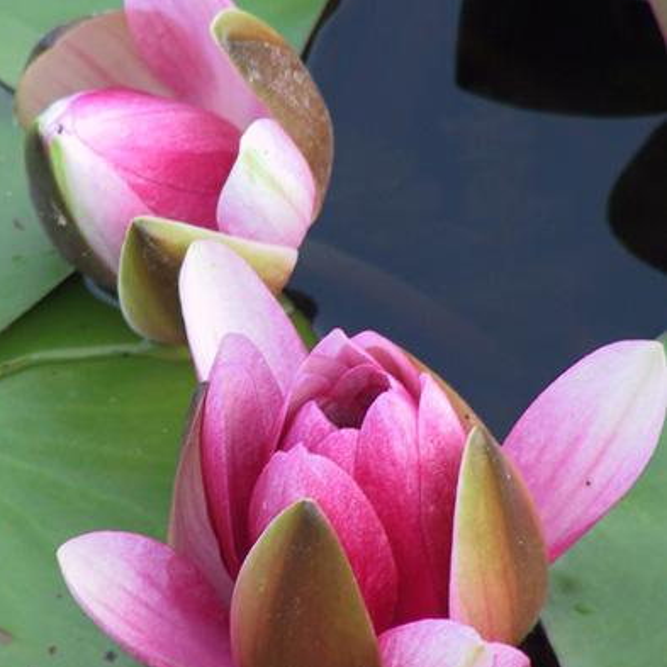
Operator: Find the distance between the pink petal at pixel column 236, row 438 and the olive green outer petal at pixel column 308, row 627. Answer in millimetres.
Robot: Just about 38 millimetres.
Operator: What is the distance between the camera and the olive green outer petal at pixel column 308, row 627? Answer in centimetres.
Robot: 28 centimetres from the camera.
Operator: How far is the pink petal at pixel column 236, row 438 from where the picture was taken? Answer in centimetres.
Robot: Roughly 30 centimetres from the viewpoint.
